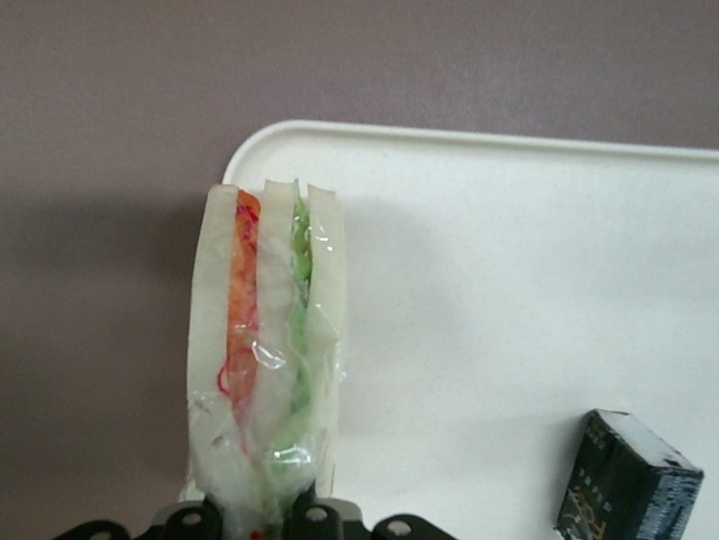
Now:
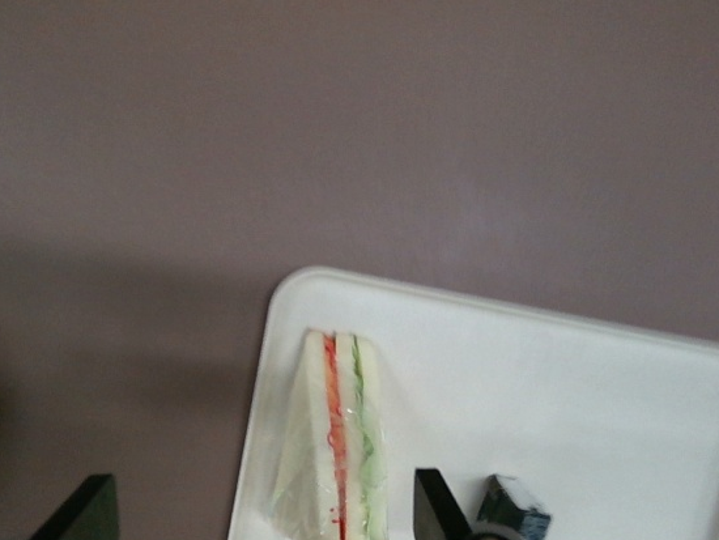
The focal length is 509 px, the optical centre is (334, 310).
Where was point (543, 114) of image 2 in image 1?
out of view
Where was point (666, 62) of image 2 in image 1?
out of view
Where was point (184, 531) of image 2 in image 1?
hidden
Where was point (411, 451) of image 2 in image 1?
[467, 390]
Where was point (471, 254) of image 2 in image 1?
[536, 67]
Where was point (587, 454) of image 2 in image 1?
out of view
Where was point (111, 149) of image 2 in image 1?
out of view
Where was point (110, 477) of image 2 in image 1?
on the gripper
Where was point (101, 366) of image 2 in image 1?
[1, 320]
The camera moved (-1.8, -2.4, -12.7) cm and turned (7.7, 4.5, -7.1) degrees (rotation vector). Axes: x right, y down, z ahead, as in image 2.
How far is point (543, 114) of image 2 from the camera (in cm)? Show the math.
Same point in image 1: out of view, so can't triangulate
Estimated depth: about 35.6 cm
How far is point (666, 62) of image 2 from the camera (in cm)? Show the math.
Same point in image 1: out of view, so can't triangulate
Estimated depth: about 35.7 cm
